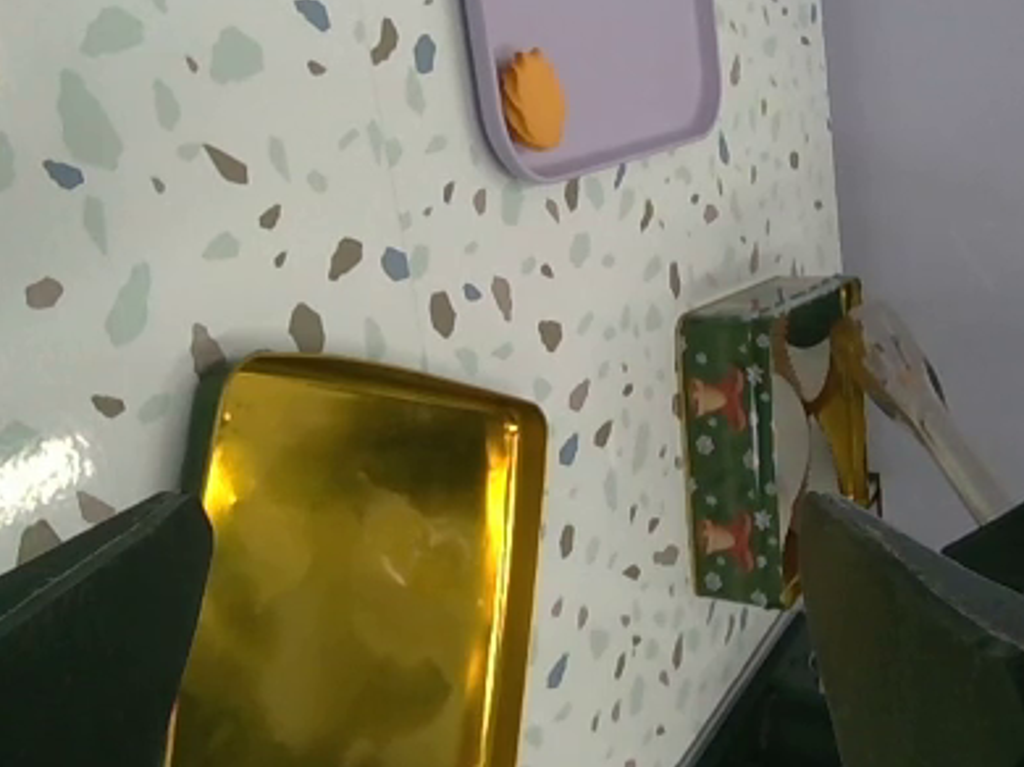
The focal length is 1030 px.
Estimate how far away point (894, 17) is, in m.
0.78
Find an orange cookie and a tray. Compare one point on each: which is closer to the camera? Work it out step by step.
Orange cookie: pixel (534, 106), depth ≈ 41.8 cm
Tray: pixel (347, 710), depth ≈ 35.9 cm
Compare the depths: 35.9 < 41.8
Closer: tray
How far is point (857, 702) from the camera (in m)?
0.12
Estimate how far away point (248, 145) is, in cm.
31.8
